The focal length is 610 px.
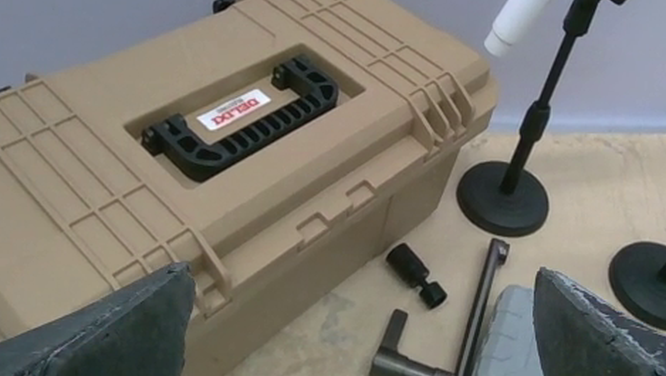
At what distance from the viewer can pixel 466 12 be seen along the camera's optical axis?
69.0cm

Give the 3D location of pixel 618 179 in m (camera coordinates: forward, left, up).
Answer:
(0.752, -0.369, 0.011)

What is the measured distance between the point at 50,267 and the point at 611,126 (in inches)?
28.89

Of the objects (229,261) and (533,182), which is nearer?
(229,261)

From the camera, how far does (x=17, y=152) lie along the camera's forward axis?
1.365ft

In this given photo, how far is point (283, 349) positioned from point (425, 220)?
218 mm

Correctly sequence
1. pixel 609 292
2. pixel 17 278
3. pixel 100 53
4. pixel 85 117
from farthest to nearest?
pixel 100 53 → pixel 609 292 → pixel 85 117 → pixel 17 278

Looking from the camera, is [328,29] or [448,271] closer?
[328,29]

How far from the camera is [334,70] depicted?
1.666 feet

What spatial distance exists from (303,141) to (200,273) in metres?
0.12

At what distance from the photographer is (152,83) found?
0.47m

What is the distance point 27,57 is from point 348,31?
1.256 feet

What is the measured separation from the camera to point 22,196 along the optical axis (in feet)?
1.29

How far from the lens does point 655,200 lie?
0.73 metres

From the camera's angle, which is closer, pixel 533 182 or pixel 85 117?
pixel 85 117

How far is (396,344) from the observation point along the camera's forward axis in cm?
56.5

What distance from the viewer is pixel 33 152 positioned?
41.7 cm

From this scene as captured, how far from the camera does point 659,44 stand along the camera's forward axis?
74.1cm

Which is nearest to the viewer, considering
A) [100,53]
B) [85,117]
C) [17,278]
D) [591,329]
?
[591,329]

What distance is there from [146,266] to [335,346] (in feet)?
0.85

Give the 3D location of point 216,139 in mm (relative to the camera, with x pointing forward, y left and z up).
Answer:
(461, 84, 36)

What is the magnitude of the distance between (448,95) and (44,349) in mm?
448

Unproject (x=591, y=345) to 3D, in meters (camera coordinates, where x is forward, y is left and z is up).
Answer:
(0.103, -0.045, -0.028)
